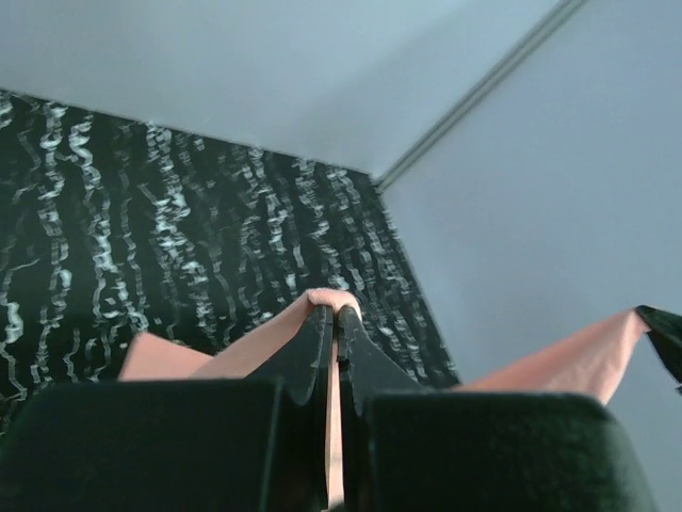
Input: Could you estimate how far the point at <115, 118> is from the camera (inches)? Number only.
Output: 28.4
Input: distance from the point at <558, 156> to the point at <585, 76> (inches)? Number only.
Output: 6.3
Input: At what distance from the camera does the point at <168, 101> appear (inches)? Number only.
Output: 30.3
Input: Can you tell if the point at <624, 324> is closer to the camera than the point at <88, 129>?
Output: Yes.
